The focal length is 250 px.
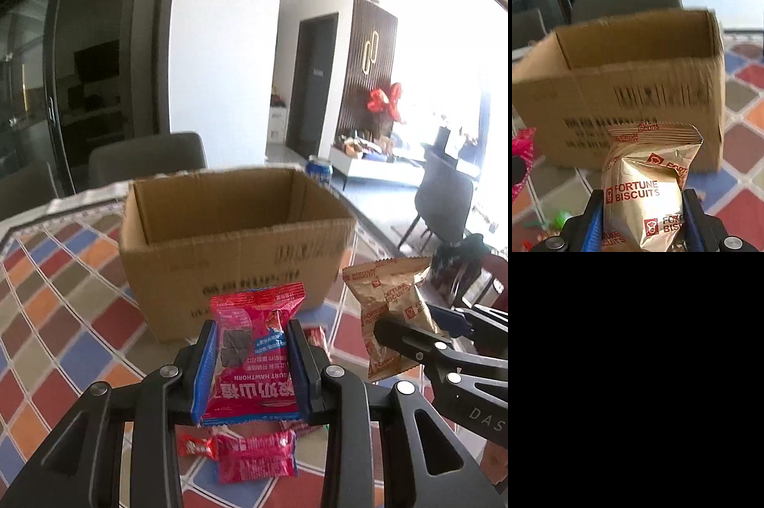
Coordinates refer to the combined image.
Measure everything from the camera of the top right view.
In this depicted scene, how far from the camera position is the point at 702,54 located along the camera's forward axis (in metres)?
0.325

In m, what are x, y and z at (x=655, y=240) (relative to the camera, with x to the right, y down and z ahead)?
(0.006, 0.043, 0.086)

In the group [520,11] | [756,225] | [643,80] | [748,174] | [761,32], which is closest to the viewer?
[643,80]

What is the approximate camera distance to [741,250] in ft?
0.219

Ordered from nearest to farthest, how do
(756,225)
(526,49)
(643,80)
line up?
1. (643,80)
2. (756,225)
3. (526,49)

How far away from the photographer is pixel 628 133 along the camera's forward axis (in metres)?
0.124

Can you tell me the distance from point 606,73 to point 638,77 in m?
0.028

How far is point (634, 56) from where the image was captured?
349mm

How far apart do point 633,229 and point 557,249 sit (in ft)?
0.096

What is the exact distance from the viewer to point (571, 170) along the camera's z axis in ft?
1.108

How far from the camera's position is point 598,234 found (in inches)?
3.48

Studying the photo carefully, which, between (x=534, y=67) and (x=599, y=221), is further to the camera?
(x=534, y=67)

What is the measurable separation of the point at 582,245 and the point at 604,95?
0.165 metres

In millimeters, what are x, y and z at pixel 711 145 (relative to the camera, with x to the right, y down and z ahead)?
(75, 19, 243)

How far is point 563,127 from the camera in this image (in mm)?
269

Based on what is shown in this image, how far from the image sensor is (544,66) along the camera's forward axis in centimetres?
32.3

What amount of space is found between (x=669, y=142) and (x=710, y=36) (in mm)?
236

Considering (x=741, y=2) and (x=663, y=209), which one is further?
(x=741, y=2)

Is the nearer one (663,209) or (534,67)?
(663,209)

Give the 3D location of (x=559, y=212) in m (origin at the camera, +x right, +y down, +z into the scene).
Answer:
(-0.100, 0.110, 0.290)

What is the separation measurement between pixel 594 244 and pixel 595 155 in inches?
8.64

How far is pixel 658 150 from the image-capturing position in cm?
10.6

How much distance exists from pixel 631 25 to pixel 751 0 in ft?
4.171
